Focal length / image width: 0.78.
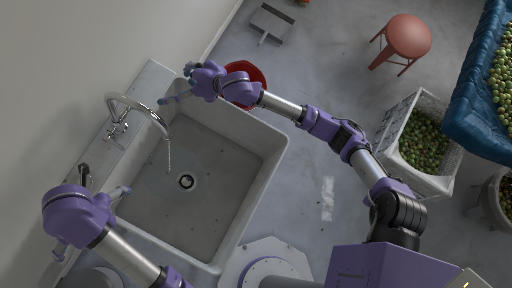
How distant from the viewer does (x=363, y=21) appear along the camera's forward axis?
9.014ft

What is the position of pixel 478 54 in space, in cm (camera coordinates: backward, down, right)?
(-205.2, -45.8, 113.9)

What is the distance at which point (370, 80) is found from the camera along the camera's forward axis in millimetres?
2631

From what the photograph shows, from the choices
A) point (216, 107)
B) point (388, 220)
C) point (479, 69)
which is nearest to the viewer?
point (388, 220)

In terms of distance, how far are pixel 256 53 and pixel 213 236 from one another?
1308mm

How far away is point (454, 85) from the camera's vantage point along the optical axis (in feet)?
9.029

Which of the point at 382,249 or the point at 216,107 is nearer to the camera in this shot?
the point at 382,249

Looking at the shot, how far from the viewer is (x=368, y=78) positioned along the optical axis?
8.636ft

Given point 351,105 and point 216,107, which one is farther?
point 351,105

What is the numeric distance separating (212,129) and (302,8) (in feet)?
4.427

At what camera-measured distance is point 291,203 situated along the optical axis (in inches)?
90.76

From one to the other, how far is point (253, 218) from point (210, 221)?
62.3 centimetres

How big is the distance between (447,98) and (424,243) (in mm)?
998

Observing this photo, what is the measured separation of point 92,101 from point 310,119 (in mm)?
657

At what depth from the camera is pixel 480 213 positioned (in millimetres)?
2375

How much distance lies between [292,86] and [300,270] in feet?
3.602

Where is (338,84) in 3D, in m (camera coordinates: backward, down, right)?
(-2.576, -0.382, 0.530)

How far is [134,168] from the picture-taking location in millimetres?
1558

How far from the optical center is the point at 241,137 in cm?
168.0

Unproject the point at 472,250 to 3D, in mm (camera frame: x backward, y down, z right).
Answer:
(-2447, 650, 1322)

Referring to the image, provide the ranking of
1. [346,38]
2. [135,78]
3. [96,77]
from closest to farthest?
[96,77], [135,78], [346,38]

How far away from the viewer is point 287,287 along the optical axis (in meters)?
1.557

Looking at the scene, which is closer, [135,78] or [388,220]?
[388,220]
